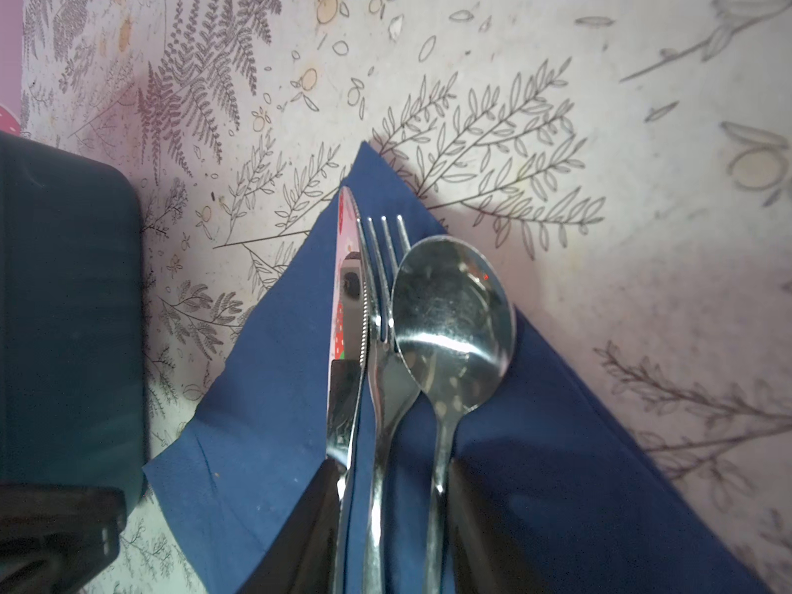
Still short of the teal tray at (52, 308) after the jaws advance 20 centimetres straight ahead? True or false?
Answer: False
how much to move the arm left or right and up or down so it lines up with the teal tray at (52, 308)
No need to be exact. Reply in plain English.
Answer: Lining the jaws up with the teal tray at (52, 308) requires a translation of 17 centimetres left and 0 centimetres up.
